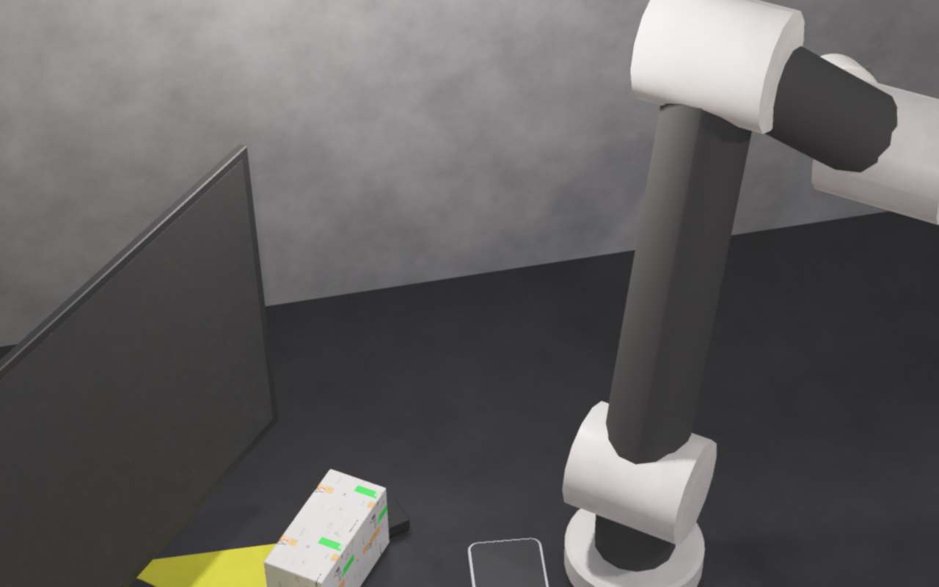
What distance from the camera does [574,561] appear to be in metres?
1.72

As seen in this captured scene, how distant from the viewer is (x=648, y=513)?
5.330 feet

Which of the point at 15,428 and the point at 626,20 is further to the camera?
the point at 626,20

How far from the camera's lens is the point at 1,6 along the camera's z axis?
173.7 cm

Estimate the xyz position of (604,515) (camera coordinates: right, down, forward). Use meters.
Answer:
(0.127, 0.209, 1.661)

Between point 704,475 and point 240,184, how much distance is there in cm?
51.5

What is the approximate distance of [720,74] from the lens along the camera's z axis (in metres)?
1.43

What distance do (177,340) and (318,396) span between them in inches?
16.90

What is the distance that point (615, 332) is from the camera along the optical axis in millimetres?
2019

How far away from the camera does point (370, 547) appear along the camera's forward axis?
5.698ft

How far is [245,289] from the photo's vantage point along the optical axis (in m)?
1.61

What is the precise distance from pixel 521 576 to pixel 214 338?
39.9 cm

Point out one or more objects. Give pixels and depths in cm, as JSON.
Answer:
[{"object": "box", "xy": [332, 536], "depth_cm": 168.3}]

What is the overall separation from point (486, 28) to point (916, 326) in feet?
1.99

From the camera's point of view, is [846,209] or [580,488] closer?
[580,488]

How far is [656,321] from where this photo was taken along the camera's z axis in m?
1.56

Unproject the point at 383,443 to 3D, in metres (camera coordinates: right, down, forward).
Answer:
(-0.092, 0.161, 1.890)

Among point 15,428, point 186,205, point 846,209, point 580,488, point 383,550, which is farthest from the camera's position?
point 846,209
